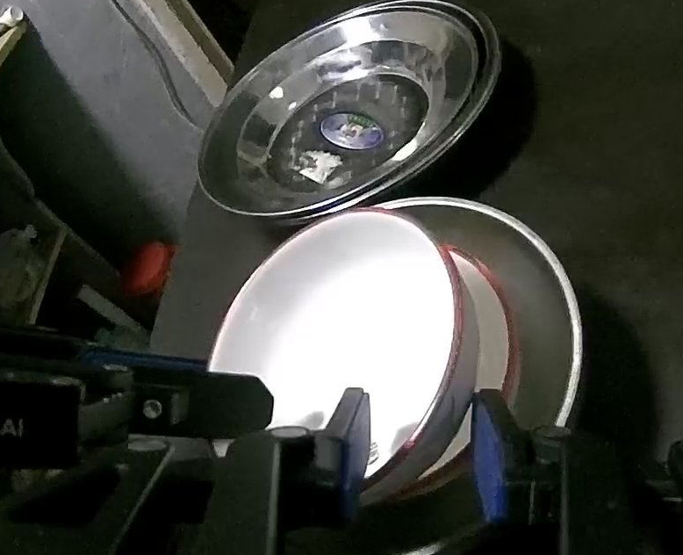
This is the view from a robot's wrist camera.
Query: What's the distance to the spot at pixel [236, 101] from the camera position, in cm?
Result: 37.2cm
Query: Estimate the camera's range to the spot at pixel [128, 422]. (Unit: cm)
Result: 15.5cm
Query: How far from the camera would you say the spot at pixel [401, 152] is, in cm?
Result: 30.9cm
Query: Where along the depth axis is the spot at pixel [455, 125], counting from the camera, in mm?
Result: 278mm
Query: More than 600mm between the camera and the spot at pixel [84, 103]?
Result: Yes
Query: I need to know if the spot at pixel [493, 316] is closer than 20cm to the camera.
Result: Yes
